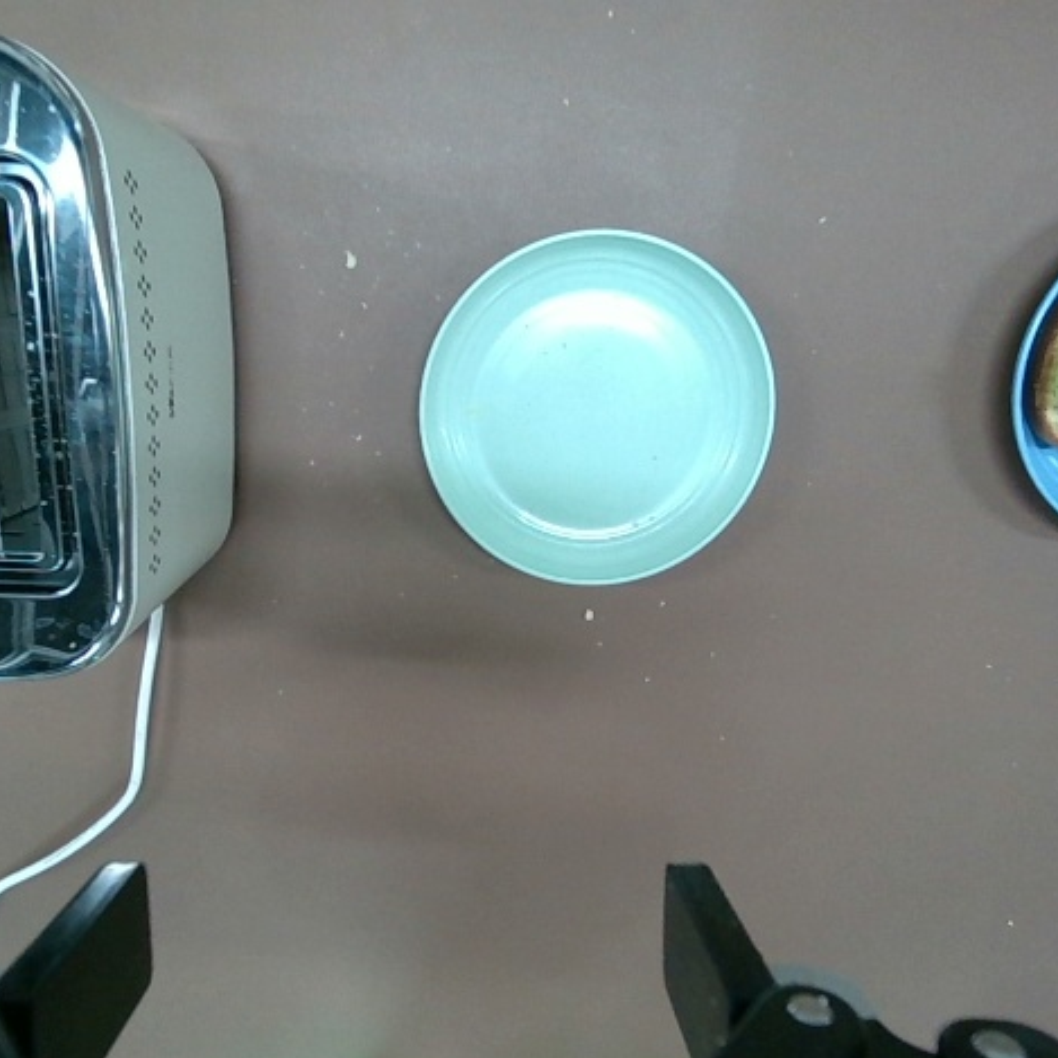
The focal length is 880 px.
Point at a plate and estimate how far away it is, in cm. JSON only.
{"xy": [596, 407], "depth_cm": 50.8}
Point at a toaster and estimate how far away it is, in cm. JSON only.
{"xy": [39, 224], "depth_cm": 31.6}
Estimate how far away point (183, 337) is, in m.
0.408
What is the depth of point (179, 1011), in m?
0.633
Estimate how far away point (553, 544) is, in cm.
52.2
